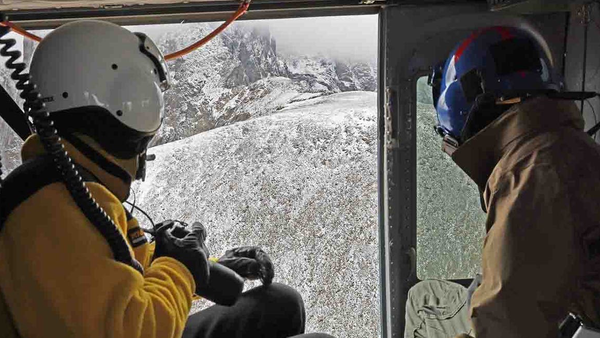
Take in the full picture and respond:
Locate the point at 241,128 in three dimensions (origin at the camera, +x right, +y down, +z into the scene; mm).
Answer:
(-772, -539, 7806)

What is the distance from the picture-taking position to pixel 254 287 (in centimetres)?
178

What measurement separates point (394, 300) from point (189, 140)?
5234mm

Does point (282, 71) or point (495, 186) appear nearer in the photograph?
point (495, 186)

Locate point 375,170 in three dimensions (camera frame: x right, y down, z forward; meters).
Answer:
(0.98, 0.02, 7.66)

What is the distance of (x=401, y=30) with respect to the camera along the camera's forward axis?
255 cm

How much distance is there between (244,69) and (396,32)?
511cm

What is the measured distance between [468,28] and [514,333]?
152 cm

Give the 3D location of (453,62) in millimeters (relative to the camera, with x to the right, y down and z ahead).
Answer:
(484, -333, 1851)

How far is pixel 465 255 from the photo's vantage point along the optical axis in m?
2.77

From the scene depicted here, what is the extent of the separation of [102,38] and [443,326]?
1.95 m

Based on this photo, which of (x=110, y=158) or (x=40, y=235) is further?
(x=110, y=158)

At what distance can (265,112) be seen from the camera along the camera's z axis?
7858 mm

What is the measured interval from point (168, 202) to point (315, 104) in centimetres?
230

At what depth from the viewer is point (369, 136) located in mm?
7892

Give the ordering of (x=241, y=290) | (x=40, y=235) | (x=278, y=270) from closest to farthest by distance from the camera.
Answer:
(x=40, y=235) < (x=241, y=290) < (x=278, y=270)

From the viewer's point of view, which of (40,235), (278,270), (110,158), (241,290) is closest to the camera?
(40,235)

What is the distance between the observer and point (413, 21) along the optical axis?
2.54 m

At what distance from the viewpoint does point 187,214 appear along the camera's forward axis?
23.8 feet

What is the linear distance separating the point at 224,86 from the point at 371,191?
7.81ft

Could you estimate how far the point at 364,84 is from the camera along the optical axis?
7949 millimetres

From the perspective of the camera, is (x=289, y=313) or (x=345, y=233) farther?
(x=345, y=233)

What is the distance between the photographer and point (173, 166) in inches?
289
